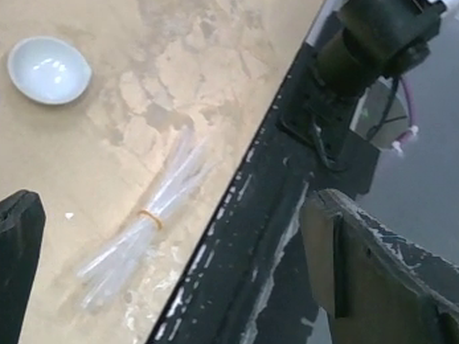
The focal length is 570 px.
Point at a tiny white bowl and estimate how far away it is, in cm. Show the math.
Location: (48, 68)
Endpoints: (20, 41), (76, 97)
Apparent size = √((76 − 20)² + (97 − 41)²) = 79 px
Physical size ≈ 6.4 cm
Distance from the camera = focal length × physical size / apparent size = 570 × 6.4 / 79 = 46.2 cm
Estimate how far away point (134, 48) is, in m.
0.53
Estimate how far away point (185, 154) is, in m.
0.50
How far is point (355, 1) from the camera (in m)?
0.51
